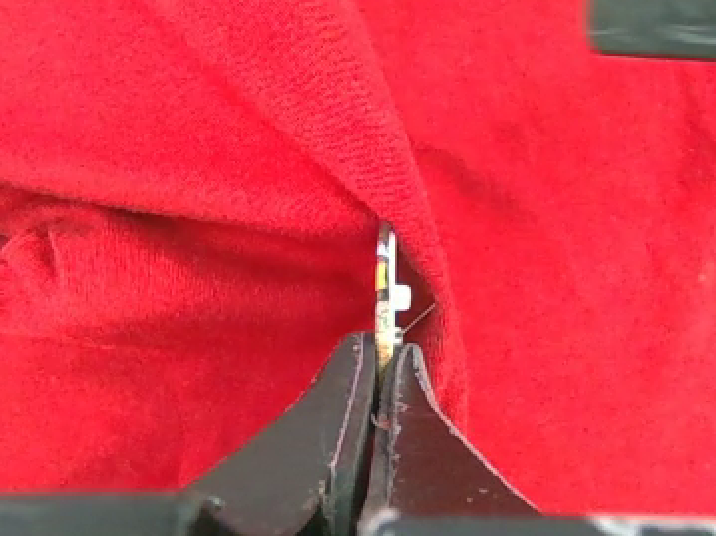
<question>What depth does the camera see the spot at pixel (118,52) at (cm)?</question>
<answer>19.0 cm</answer>
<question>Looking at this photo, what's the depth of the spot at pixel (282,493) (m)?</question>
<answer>0.078 m</answer>
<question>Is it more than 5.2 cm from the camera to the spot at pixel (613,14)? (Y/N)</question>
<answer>Y</answer>
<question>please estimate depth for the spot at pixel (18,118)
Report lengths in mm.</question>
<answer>188 mm</answer>
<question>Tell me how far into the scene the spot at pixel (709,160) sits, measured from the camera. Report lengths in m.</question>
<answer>0.270 m</answer>
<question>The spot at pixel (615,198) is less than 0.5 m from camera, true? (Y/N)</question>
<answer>Y</answer>
